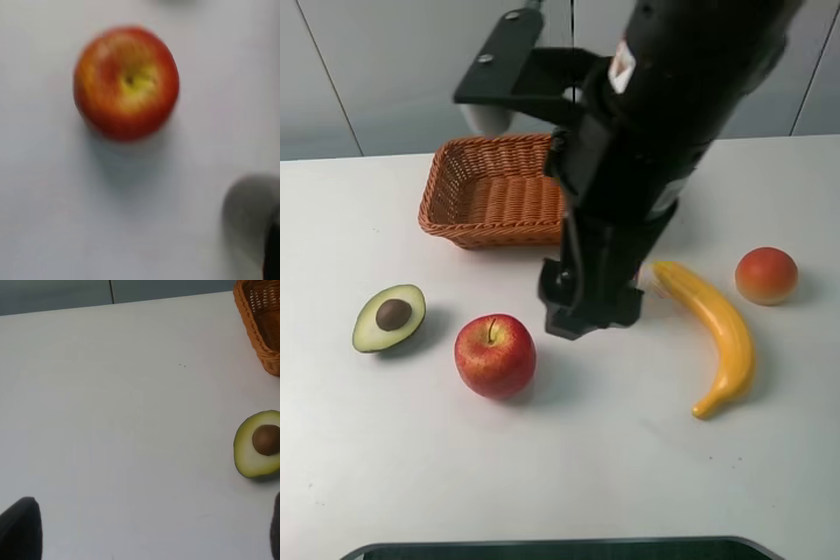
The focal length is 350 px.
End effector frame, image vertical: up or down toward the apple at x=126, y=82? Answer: up
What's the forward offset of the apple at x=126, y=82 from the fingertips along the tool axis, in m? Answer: 0.146
